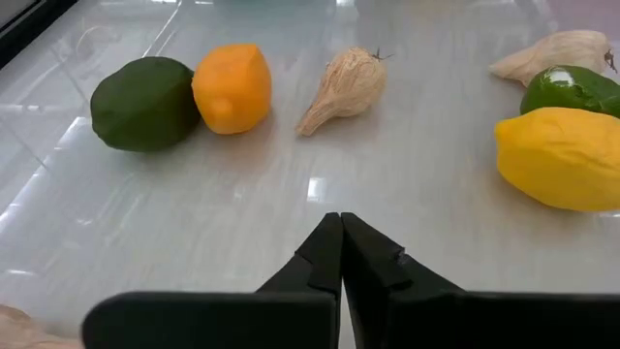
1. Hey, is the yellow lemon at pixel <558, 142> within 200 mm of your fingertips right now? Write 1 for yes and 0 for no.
1
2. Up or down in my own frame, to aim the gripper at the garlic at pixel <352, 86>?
up
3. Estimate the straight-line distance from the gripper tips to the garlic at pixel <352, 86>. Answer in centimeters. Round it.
12 cm
